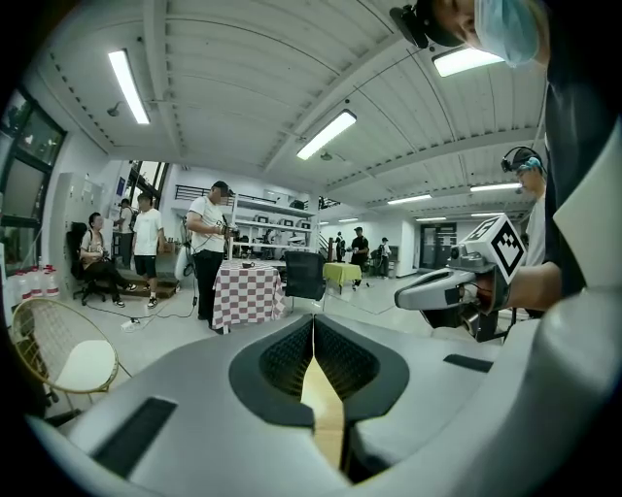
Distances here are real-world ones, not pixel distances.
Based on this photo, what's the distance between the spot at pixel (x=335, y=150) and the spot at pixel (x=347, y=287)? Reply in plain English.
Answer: Just about 344 cm.
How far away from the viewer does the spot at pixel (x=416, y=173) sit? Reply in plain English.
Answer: About 295 cm.
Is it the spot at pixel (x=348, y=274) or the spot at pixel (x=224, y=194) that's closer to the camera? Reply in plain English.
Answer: Looks like the spot at pixel (x=224, y=194).
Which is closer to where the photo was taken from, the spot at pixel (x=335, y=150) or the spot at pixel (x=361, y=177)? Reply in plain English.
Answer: The spot at pixel (x=335, y=150), it seems.
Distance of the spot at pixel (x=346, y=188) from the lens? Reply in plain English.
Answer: It's 450 cm away.
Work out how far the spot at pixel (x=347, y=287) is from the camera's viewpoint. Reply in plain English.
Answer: Roughly 398 cm.
